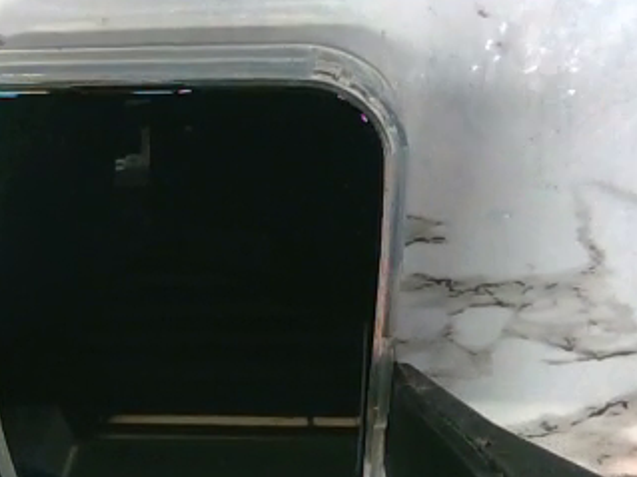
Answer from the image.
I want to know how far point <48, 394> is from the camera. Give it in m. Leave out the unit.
0.141
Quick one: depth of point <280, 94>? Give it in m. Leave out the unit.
0.113
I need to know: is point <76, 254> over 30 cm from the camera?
No.
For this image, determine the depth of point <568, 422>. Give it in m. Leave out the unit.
0.156
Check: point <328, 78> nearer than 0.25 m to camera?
Yes.
